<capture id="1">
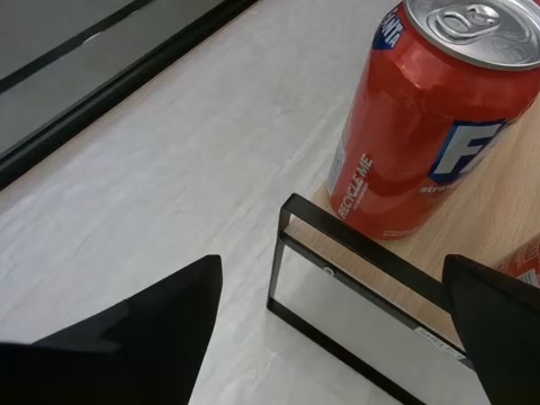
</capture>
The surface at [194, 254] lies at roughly thirty-six centimetres from the camera.
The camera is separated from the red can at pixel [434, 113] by twelve centimetres.
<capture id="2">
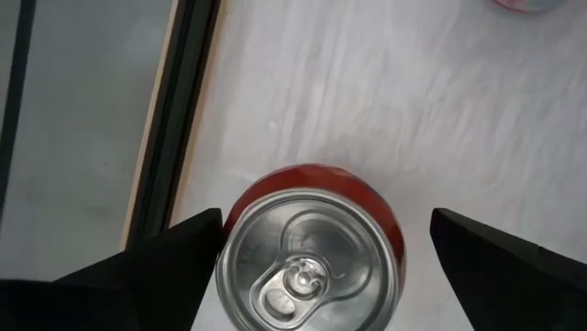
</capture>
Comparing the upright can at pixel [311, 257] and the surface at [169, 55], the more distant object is the surface at [169, 55].
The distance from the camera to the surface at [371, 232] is ten centimetres.
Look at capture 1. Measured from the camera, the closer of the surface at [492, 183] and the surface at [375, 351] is the surface at [492, 183].
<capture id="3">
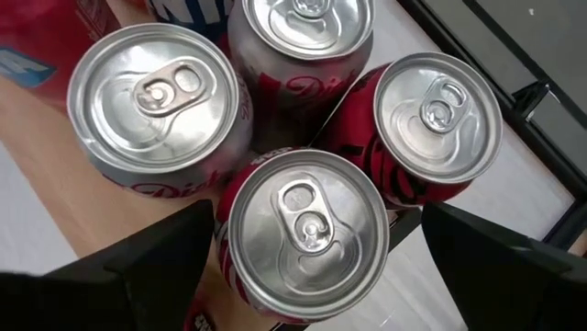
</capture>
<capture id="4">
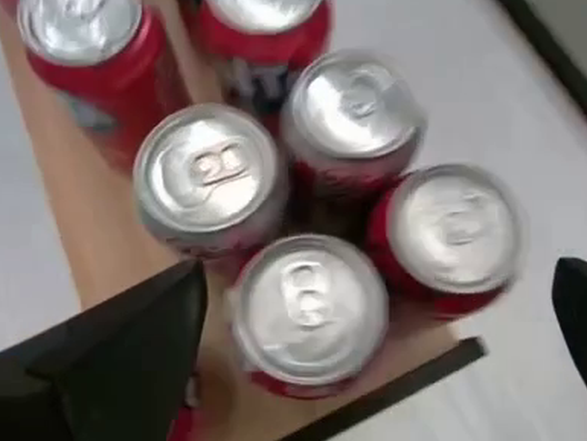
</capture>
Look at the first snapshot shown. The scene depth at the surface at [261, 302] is thirty-three centimetres.
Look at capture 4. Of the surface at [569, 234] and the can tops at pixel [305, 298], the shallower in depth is the can tops at pixel [305, 298].
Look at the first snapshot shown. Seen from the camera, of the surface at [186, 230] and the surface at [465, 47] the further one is the surface at [186, 230].
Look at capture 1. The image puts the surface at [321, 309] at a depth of thirty-three centimetres.
